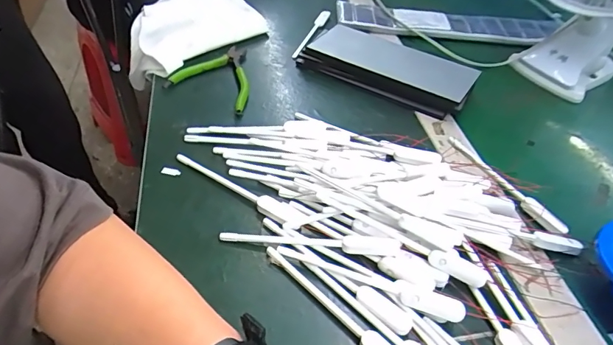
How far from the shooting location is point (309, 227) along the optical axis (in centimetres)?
36.6

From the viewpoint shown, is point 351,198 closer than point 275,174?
Yes

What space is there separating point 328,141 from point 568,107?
338mm

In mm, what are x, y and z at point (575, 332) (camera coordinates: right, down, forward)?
(198, 118, 319)

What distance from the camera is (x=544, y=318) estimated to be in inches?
12.85

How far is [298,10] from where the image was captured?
69.0 cm

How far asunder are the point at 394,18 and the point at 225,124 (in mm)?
339

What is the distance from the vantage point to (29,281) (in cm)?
24.4

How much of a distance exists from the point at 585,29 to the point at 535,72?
0.076 m

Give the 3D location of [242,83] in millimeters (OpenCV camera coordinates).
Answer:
(-77, -107, 521)

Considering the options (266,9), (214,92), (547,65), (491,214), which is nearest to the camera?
(491,214)

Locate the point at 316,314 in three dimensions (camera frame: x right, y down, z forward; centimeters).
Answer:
(0.7, 10.4, 31.8)

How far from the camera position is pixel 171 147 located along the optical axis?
1.435ft

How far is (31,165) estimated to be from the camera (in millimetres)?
282

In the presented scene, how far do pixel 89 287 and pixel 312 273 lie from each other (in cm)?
15.9

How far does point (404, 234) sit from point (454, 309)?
0.232ft

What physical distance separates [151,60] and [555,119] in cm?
49.8

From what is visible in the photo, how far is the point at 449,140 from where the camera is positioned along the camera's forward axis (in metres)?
0.467

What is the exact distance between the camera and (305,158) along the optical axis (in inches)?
16.45

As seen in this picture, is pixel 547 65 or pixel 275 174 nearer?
pixel 275 174

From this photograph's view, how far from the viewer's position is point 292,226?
1.200ft

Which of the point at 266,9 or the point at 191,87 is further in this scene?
the point at 266,9

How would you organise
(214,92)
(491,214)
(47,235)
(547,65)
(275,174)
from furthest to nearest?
(547,65), (214,92), (275,174), (491,214), (47,235)
